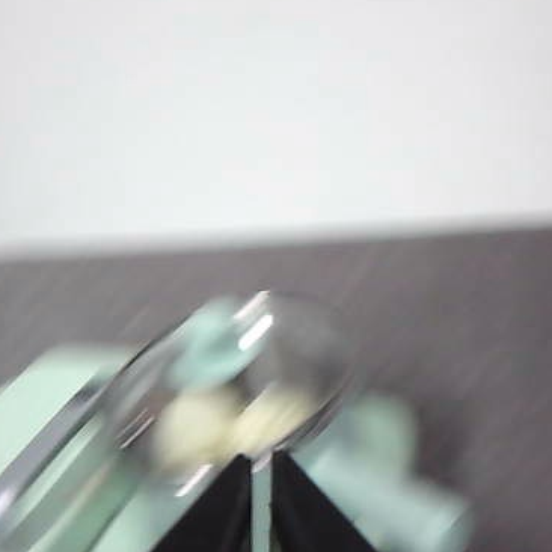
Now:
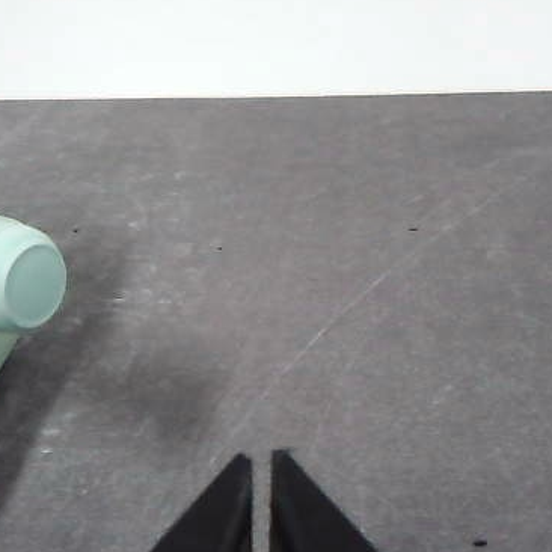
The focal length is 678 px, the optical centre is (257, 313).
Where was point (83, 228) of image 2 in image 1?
[428, 381]
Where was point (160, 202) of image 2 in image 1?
[489, 355]
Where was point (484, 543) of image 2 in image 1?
out of view
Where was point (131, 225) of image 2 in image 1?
[467, 380]
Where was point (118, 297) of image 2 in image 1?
[467, 457]
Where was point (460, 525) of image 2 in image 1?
out of view
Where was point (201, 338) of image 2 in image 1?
[541, 505]
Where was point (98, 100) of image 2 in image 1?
[419, 232]
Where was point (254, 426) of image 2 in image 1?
out of view
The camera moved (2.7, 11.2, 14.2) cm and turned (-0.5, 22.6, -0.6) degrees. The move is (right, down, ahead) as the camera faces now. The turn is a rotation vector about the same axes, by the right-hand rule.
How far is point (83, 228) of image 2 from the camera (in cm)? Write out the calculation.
Match in image 1: (428, 381)
Lens distortion: small
With the camera's turn undone = (428, 381) rotated by (0.5, -22.6, 0.6) degrees = (156, 374)
Shift in y = 374 - 228 = 146 px
Pixels from centre = 374 - 313 = 61 px
Depth = (focal length * move down - pixels from centre * move ahead) / shift = (678 * 11.2 - 61 * 14.2) / 146 = (7593.6 - 866.2) / 146 = 6727.4 / 146 = 46.1 cm
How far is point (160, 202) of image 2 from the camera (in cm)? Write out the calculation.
Match in image 1: (489, 355)
Lens distortion: small
With the camera's turn undone = (489, 355) rotated by (0.5, -22.6, 0.6) degrees = (213, 348)
Shift in y = 348 - 202 = 146 px
Pixels from centre = 348 - 313 = 35 px
Depth = (focal length * move down - pixels from centre * move ahead) / shift = (678 * 11.2 - 35 * 14.2) / 146 = (7593.6 - 497) / 146 = 7096.6 / 146 = 48.6 cm
